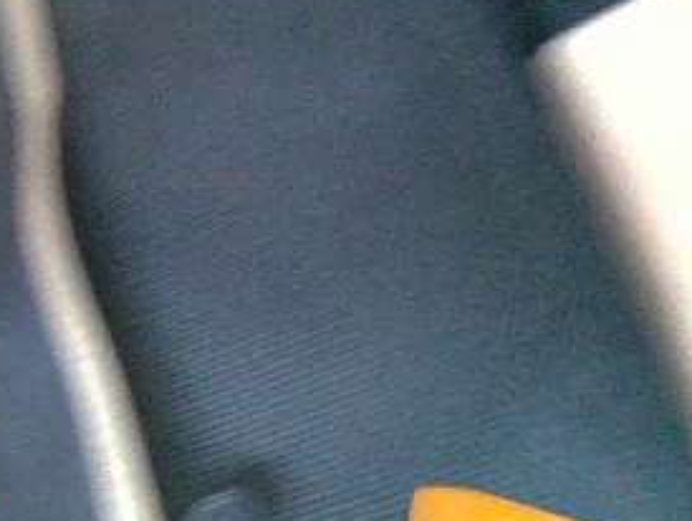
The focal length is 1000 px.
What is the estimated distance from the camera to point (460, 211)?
0.187 m

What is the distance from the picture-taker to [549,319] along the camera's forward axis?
0.178 metres

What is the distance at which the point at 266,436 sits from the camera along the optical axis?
193 millimetres

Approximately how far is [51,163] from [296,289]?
0.072 m

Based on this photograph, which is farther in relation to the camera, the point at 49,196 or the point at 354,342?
the point at 49,196

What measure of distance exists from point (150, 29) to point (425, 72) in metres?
0.069

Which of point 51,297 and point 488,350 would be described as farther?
point 51,297

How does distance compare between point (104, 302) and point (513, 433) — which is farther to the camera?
point (104, 302)

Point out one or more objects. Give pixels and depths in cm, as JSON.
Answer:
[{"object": "backpack", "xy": [372, 196], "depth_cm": 19.3}]

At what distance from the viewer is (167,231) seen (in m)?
0.210

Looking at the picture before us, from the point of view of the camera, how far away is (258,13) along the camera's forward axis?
21.3 cm

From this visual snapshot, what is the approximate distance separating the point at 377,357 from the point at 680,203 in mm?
58

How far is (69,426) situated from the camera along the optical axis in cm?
20.7

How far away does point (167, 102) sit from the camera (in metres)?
0.218

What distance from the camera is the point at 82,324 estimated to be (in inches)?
8.35

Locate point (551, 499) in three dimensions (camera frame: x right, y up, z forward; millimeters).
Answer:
(32, -38, 172)

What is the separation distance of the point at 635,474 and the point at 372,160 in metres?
0.070

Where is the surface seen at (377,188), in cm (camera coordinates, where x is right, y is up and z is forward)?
(0.6, 1.4, 19.3)
